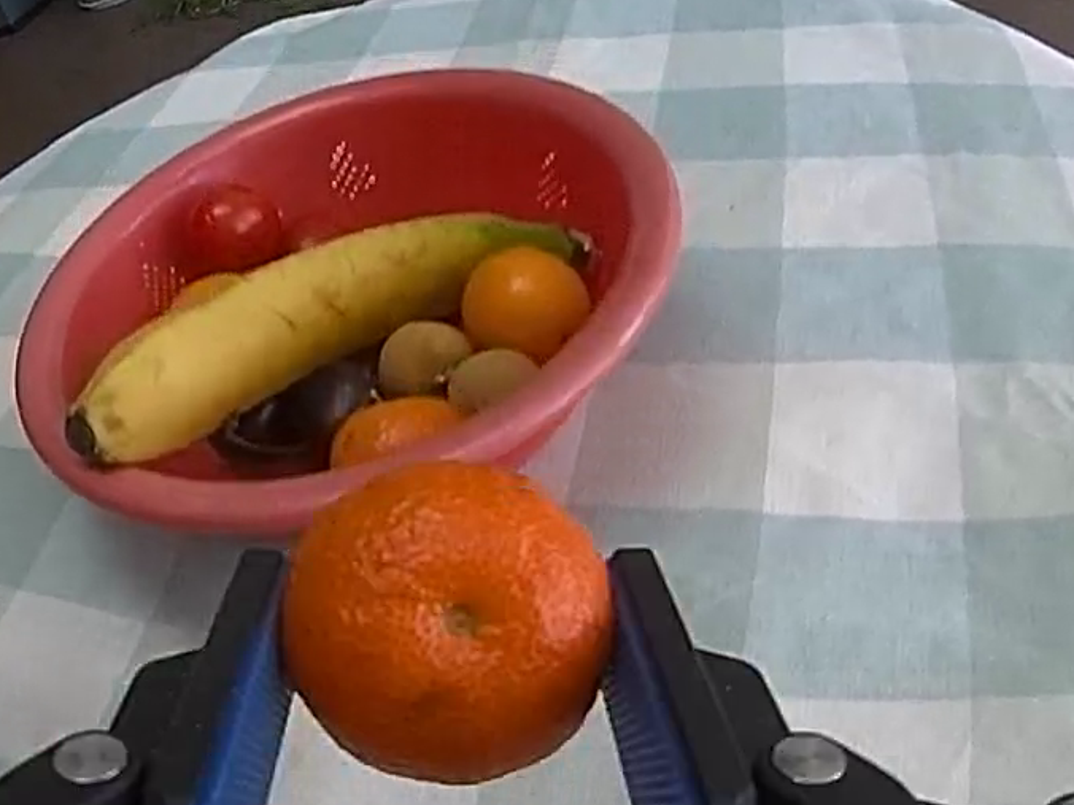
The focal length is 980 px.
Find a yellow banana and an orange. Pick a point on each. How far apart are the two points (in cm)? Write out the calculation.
Yellow banana: pixel (188, 370), depth ≈ 23.7 cm
Orange: pixel (444, 600), depth ≈ 10.2 cm
Offset in the image plane ≈ 6.6 cm
Depth offset = 23.7 - 10.2 = 13.5 cm
Distance = sqrt(offset in the image plane^2 + depth offset^2) = sqrt(6.6^2 + 13.5^2) = 15.0 cm
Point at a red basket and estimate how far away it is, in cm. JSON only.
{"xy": [382, 150], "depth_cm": 34.5}
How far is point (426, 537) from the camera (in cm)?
10.5
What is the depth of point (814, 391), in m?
0.260
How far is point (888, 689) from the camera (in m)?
0.191
